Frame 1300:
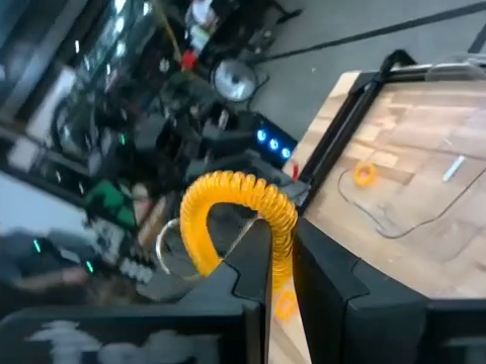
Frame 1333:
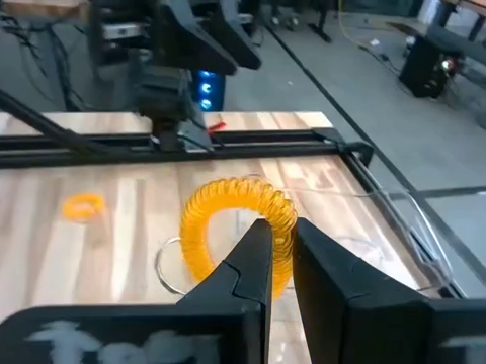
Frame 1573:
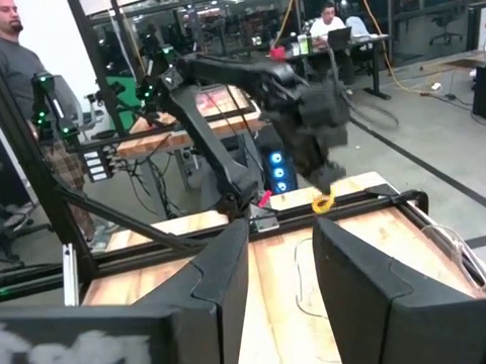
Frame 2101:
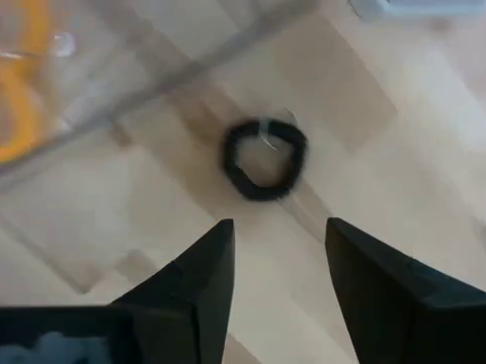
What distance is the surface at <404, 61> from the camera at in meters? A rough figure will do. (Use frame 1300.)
0.7 meters.
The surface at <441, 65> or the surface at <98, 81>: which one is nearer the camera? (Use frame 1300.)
The surface at <441, 65>.
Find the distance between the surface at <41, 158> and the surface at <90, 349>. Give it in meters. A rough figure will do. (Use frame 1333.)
0.6 meters.
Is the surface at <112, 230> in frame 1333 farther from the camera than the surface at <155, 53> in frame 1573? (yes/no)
No.
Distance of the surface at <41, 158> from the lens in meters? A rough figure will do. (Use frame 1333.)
0.6 meters.
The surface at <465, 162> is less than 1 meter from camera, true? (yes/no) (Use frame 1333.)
No.
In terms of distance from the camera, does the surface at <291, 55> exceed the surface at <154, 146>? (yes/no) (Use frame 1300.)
Yes.
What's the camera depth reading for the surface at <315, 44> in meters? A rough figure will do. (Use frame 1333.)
4.2 meters.
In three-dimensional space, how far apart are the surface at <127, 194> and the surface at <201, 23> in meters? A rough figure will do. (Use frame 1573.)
3.0 meters.
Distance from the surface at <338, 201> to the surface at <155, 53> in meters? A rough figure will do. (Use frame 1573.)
0.5 meters.
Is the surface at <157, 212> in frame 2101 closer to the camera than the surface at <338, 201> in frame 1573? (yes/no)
Yes.
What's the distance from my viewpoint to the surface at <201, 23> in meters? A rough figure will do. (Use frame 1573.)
4.2 meters.
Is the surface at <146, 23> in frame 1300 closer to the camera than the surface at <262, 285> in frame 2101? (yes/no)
No.
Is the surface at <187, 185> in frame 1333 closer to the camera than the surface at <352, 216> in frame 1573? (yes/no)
Yes.
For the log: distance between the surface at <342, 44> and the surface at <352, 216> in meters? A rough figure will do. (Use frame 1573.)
4.1 meters.
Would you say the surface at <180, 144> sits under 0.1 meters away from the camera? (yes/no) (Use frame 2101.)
No.
